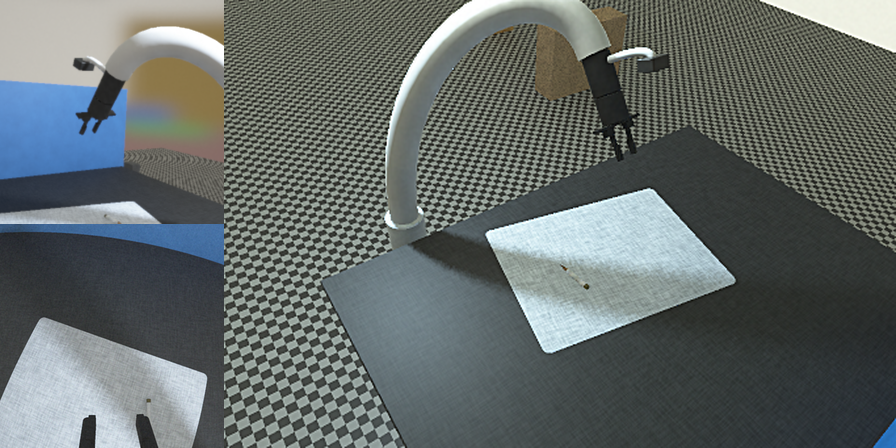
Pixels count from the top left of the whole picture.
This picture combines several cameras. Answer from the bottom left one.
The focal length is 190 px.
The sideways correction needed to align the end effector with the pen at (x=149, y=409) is 4 in to the right.
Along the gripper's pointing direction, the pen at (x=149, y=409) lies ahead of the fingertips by 9 in.
